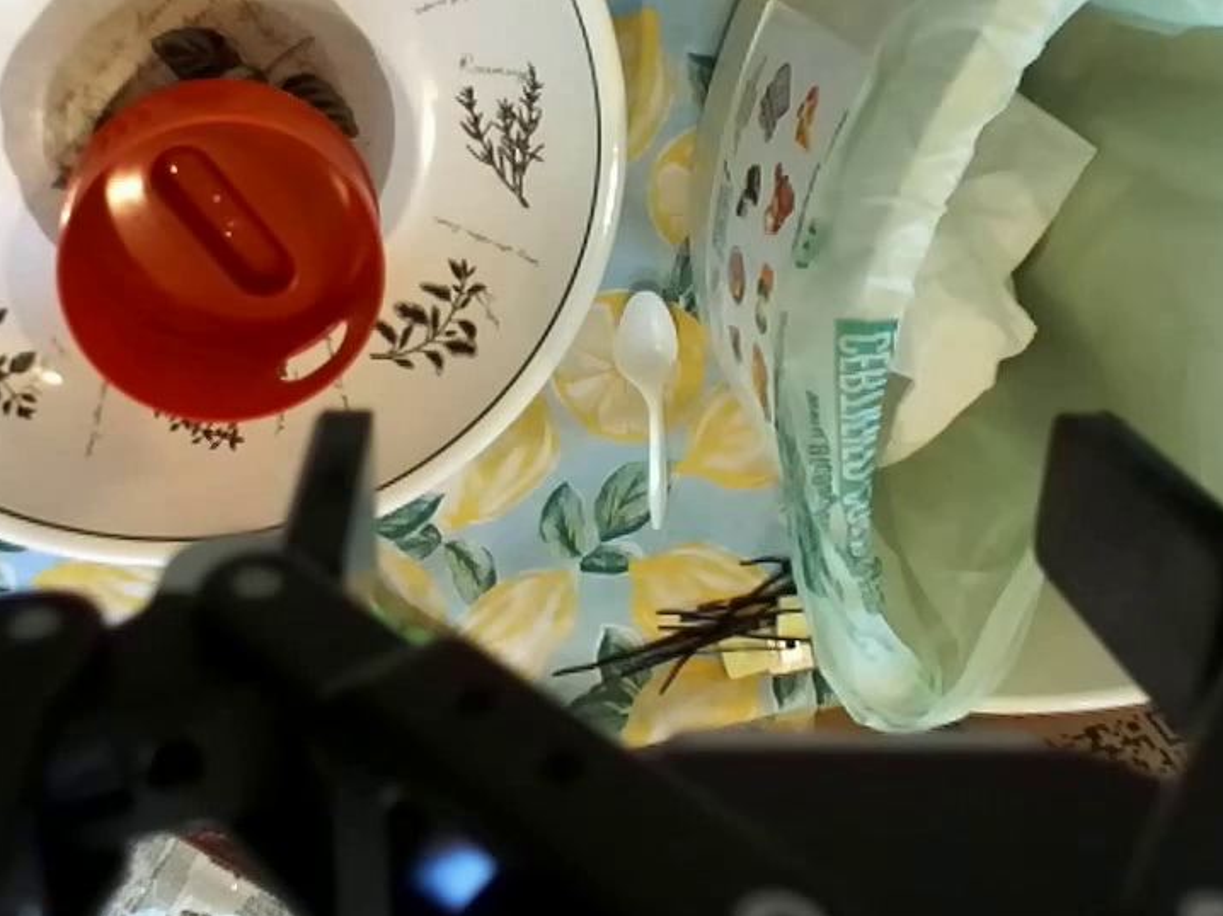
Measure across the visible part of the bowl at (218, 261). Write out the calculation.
True span: about 12.9 cm
Edges: (220, 77), (220, 423)
Span in the image = 423 - 77 = 346 px
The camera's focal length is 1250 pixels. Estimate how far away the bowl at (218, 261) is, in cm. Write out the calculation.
Distance = focal length * true span / span in the image = 1250 * 12.9 / 346 = 46.6 cm
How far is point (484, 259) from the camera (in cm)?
52.3
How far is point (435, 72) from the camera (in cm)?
50.2
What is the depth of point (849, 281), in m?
0.356
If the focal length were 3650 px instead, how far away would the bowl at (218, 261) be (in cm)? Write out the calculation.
Distance = focal length * true span / span in the image = 3650 * 12.9 / 346 = 136.1 cm
